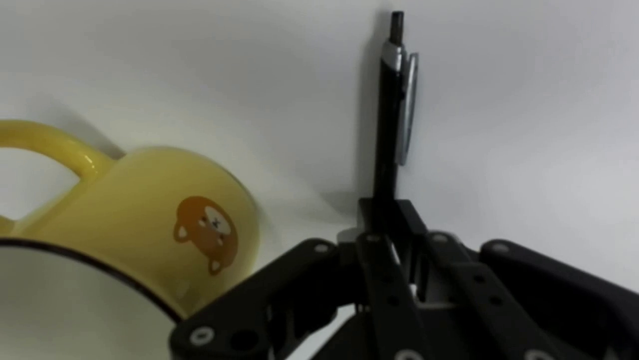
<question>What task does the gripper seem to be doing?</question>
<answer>It seems to be picking up or holding a pen.</answer>
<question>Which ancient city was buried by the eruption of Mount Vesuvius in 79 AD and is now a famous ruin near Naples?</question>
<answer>Pompeii</answer>
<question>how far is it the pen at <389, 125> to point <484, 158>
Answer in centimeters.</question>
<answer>Somewhere around 4.7 cm.</answer>
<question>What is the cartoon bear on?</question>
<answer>The yellow mug</answer>
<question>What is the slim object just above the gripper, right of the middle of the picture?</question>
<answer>A black and silver pen</answer>
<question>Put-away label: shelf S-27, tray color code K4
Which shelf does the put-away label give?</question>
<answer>The label gives shelf S-27.</answer>
